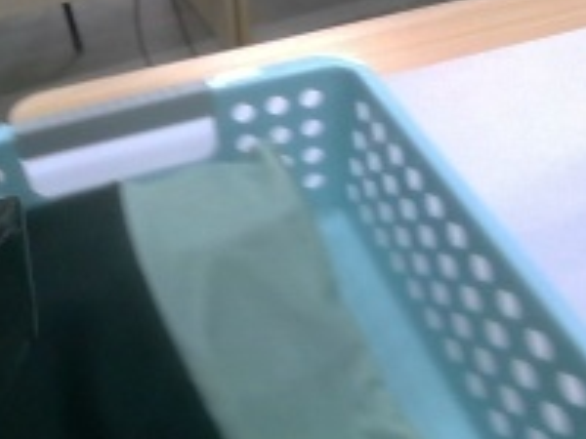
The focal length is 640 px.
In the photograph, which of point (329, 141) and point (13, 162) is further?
point (329, 141)

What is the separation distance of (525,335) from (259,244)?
3.37 inches

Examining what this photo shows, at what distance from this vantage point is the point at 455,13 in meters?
0.498

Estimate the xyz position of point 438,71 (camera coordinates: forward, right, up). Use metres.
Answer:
(0.404, 0.092, 0.095)

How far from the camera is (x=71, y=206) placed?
21.8cm

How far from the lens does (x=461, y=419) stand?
242 millimetres

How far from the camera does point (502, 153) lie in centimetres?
34.9

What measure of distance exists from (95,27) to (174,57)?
28.8 centimetres

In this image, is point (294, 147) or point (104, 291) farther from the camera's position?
point (294, 147)

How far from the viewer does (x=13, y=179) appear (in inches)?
9.79

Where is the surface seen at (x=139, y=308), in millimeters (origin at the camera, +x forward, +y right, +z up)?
(186, -46, -26)

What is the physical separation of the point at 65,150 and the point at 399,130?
0.131m

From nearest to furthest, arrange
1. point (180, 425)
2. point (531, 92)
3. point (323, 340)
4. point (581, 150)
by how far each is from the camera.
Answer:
point (180, 425), point (323, 340), point (581, 150), point (531, 92)

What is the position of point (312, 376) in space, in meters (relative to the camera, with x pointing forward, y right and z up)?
(0.201, 0.005, -0.048)

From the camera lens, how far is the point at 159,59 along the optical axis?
5.173 feet

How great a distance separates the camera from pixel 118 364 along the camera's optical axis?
0.180 metres

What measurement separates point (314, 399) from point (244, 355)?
0.088ft

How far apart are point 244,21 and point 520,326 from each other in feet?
4.930

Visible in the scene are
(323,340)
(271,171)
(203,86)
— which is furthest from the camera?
(203,86)

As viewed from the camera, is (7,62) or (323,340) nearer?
(323,340)

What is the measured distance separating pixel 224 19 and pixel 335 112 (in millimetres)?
1387

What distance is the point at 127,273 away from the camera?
0.630ft

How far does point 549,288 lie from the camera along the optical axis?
0.605 feet
